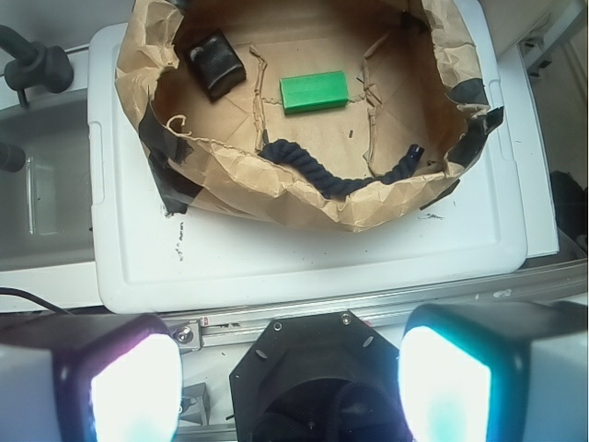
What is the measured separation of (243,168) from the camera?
170 mm

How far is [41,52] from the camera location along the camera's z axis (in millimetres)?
278

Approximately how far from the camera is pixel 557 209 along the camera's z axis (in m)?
0.28

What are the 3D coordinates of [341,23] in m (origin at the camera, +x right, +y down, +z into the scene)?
(0.062, -0.201, 0.291)

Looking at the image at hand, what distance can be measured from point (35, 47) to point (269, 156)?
0.27 meters

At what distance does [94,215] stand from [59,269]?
0.07 metres

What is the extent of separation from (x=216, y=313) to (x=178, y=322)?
0.04 metres

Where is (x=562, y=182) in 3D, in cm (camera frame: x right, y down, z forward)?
(29.4, -4.4, 28.8)

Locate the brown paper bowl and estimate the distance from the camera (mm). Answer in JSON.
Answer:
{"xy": [304, 207], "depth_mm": 178}

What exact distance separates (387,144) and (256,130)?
0.416 feet

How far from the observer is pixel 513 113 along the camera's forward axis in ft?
0.95

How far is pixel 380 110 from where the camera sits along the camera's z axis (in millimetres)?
289

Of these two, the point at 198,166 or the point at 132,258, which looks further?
the point at 132,258

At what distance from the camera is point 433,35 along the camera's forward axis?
190 mm

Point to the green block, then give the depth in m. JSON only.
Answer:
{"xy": [315, 92], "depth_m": 0.278}

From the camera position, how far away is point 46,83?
0.973 feet

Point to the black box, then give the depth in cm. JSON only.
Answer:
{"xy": [215, 63], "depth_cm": 27.3}

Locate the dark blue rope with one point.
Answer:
(329, 183)

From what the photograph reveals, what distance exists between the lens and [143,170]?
294 millimetres

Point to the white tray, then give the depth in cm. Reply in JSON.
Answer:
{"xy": [304, 266], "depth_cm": 28.5}
